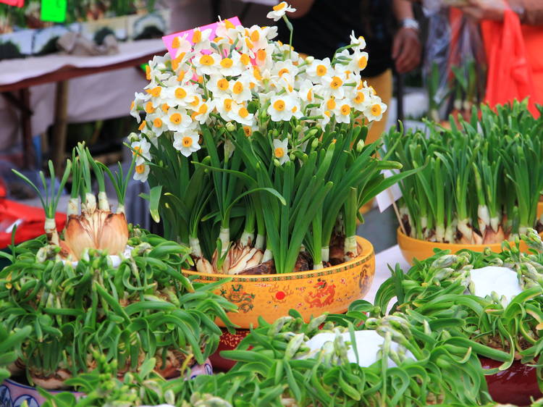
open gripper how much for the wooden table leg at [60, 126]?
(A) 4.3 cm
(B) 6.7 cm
(A)
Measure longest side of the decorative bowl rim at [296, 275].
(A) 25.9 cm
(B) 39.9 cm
(A)
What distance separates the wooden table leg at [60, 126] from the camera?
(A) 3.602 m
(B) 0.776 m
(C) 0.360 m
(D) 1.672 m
(A)
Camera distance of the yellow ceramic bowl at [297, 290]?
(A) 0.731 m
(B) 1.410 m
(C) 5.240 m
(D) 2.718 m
(B)
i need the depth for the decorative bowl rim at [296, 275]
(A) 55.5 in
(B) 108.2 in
(A)
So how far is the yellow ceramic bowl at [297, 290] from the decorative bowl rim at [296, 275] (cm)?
1.9 cm
